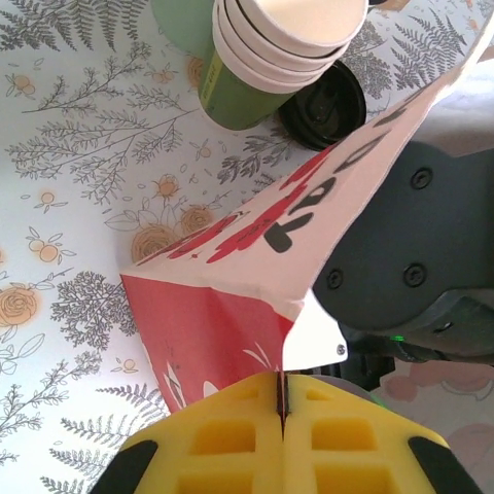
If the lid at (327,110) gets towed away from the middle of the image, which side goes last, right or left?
left
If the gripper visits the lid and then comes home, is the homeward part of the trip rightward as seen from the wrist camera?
no
